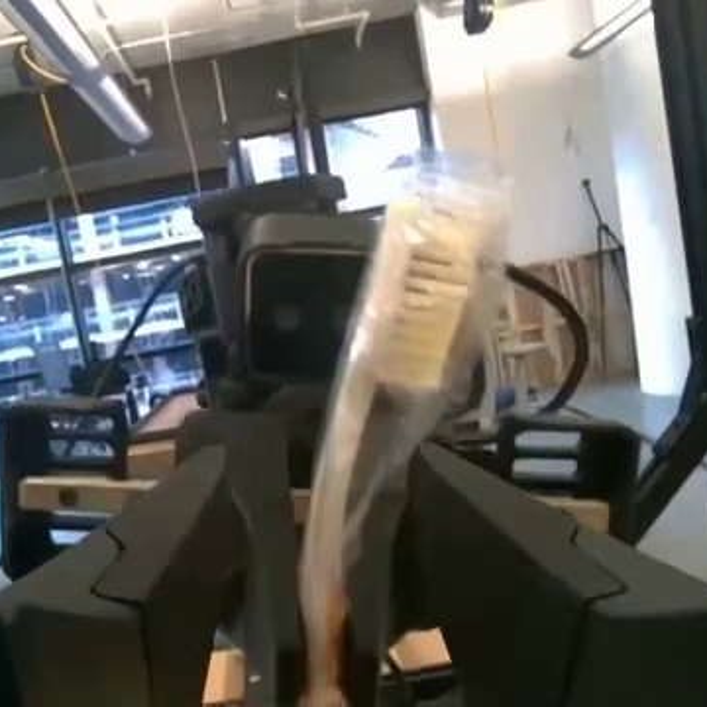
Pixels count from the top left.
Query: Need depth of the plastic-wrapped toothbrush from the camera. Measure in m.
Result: The range from the camera to the plastic-wrapped toothbrush is 0.100 m.
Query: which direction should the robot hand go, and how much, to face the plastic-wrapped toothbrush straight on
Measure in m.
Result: In the plane normal to the approach direction, the tool must move to align with the plastic-wrapped toothbrush by 0.016 m to the right and 0.031 m up.
